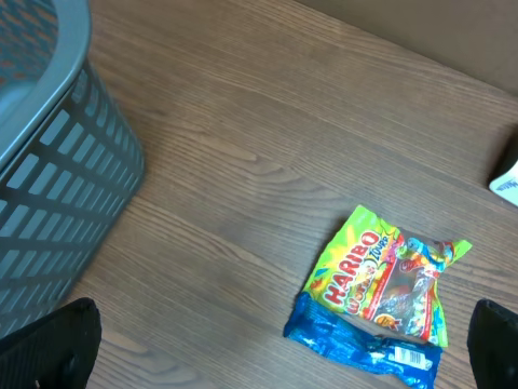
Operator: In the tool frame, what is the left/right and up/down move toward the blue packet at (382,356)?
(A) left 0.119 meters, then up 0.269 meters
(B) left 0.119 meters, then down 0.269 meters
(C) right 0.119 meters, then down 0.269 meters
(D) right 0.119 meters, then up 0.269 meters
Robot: (C)
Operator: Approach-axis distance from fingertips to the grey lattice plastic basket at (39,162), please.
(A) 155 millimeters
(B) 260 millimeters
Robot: (A)
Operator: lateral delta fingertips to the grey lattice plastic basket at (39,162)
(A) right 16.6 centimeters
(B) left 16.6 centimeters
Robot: (B)
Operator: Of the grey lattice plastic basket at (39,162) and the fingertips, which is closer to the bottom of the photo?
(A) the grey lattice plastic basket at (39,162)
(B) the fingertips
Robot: (B)
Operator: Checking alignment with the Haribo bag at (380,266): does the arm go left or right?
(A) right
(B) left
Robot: (A)
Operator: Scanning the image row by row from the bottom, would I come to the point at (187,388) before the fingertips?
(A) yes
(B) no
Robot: (A)
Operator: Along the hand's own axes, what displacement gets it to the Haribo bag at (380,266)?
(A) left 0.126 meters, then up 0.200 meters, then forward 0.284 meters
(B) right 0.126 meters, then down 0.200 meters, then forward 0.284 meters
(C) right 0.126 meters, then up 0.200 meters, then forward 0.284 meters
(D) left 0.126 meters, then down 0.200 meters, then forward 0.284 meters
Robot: (B)
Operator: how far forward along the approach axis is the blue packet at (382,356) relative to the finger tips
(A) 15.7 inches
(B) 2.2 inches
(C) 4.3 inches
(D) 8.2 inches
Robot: (D)
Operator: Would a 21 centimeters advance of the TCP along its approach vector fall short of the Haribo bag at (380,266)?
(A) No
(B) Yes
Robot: (B)
